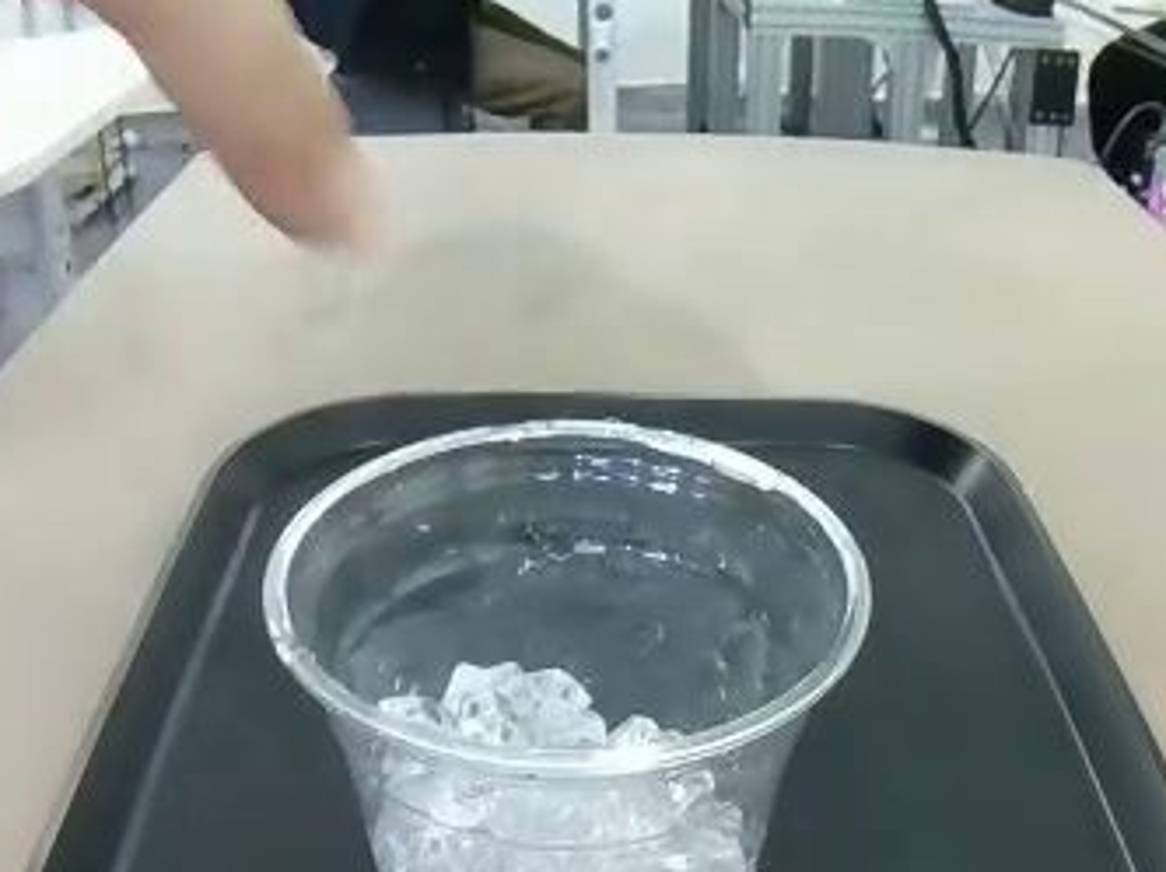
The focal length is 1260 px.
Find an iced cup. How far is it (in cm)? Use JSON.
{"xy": [568, 635], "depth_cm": 24.3}
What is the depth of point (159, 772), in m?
0.309
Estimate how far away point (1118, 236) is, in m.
0.650
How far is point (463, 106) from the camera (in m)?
2.294
